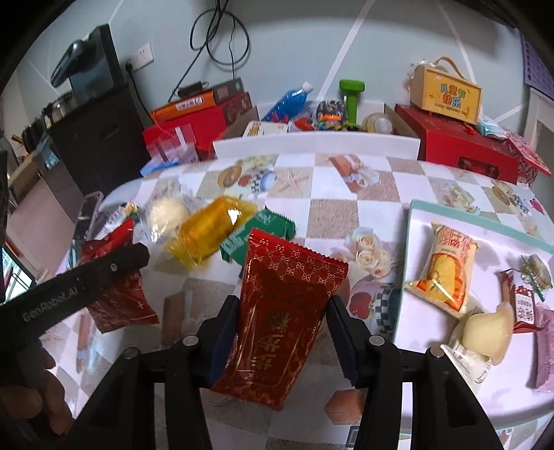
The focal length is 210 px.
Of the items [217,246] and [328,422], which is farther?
[217,246]

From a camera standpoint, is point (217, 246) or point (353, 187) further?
point (353, 187)

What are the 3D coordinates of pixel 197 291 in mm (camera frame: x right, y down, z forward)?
(-88, 50, 209)

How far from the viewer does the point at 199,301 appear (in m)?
0.201

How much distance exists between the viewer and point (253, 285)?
10.8 cm

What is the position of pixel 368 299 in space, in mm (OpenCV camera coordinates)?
(79, 50, 177)

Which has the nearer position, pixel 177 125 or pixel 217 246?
pixel 217 246

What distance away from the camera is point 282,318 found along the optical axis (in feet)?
0.355

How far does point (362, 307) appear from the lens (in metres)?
0.173

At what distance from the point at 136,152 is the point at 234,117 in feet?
1.102

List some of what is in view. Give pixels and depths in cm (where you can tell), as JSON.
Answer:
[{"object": "orange-yellow packet", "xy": [446, 270], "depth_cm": 13.9}, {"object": "yellow gift box", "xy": [446, 93]}, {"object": "white box wall", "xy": [311, 145], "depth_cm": 35.3}, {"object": "yellow packet", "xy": [211, 228], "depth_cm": 22.5}, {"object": "wrapped pale bun", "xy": [166, 215], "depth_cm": 25.6}, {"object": "teal-rimmed tray", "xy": [467, 216]}]

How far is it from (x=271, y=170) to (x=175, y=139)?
1.272ft

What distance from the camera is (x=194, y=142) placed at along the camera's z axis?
0.504 m

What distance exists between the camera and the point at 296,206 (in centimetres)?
27.1

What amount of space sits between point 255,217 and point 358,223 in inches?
4.73

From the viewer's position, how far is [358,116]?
531mm

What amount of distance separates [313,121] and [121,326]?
570 mm

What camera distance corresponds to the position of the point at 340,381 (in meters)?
0.136
